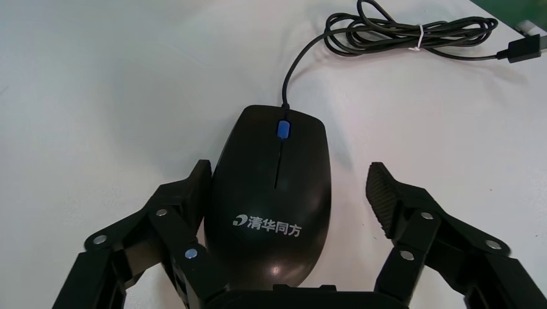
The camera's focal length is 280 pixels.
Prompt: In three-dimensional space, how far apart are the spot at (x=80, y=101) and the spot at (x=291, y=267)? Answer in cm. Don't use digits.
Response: Seventeen centimetres

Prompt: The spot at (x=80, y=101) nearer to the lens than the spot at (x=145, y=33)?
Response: Yep

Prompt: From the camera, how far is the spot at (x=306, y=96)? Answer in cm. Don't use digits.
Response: Twenty-one centimetres

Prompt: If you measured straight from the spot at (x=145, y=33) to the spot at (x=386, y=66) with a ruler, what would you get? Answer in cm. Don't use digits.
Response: Twenty centimetres

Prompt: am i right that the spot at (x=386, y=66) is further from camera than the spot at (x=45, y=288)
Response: Yep

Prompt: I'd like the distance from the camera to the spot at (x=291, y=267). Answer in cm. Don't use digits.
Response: Thirteen centimetres

